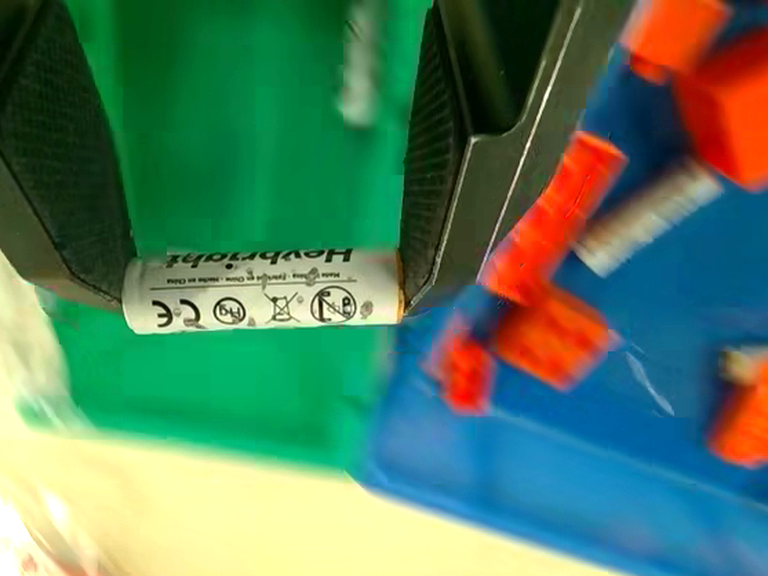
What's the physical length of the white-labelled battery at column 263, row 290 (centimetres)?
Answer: 4.6 cm.
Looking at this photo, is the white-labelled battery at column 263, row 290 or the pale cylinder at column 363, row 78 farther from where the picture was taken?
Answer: The pale cylinder.
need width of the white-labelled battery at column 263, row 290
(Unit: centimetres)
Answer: 1.3 cm.
